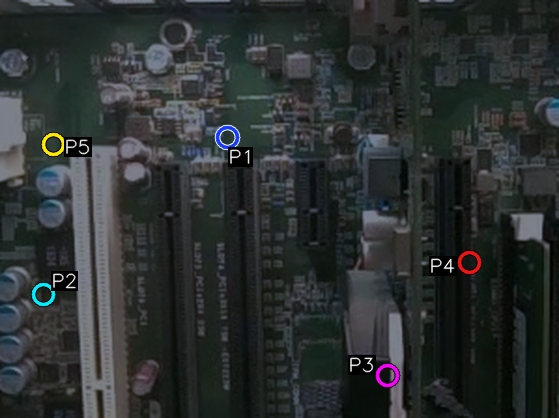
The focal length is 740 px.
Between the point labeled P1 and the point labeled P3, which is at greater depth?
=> point labeled P1
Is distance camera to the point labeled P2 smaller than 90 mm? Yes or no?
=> No.
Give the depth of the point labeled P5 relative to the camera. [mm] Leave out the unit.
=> 218
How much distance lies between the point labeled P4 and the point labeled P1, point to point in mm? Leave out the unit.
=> 80
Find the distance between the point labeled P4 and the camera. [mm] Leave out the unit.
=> 213
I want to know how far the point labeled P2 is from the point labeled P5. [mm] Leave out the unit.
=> 44
